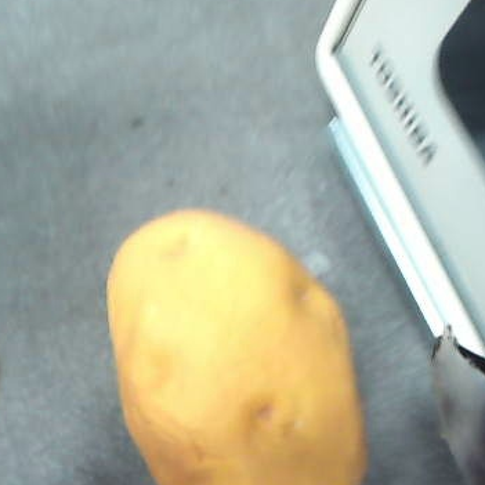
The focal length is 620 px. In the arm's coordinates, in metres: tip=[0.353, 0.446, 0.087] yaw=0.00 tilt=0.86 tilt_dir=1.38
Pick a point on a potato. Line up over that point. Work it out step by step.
Potato: pixel (235, 373)
Going straight down, the gripper lands at: (209, 359)
Offset right in the image ≈ 0.006 m
Offset up in the image ≈ -0.003 m
Image right, in the arm's axes = (cos(yaw), sin(yaw)) = (cos(0.00), sin(0.00)) = (1.000, 0.000)
Image up, in the arm's axes = (-sin(yaw), cos(yaw)) = (0.000, 1.000)
Move = offset right × image right + offset up × image up = 0.006 × (1.000, 0.000) + (-0.003) × (0.000, 1.000) = (0.006, -0.003) m
Goal = tip + move = (0.353, 0.446) + (0.006, -0.003) = (0.359, 0.443) m
Length of the move = √(0.006² + (-0.003)²) = 0.007 m
Lined up before moving (within 0.02 m)? 0.007 < 0.02, so yes
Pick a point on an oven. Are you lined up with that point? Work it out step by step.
Oven: pixel (415, 82)
Going straight down, the gripper lands at: (209, 359)
Offset right in the image ≈ 0.054 m
Offset up in the image ≈ 0.078 m
Image right, in the arm's axes = (cos(yaw), sin(yaw)) = (cos(0.00), sin(0.00)) = (1.000, 0.000)
Image up, in the arm's axes = (-sin(yaw), cos(yaw)) = (0.000, 1.000)
Move = offset right × image right + offset up × image up = 0.054 × (1.000, 0.000) + 0.078 × (0.000, 1.000) = (0.054, 0.078) m
Goal = tip + move = (0.353, 0.446) + (0.054, 0.078) = (0.407, 0.524) m
Length of the move = √(0.054² + 0.078²) = 0.095 m
Lined up (within 0.02 m)? 0.095 ≥ 0.02, so no
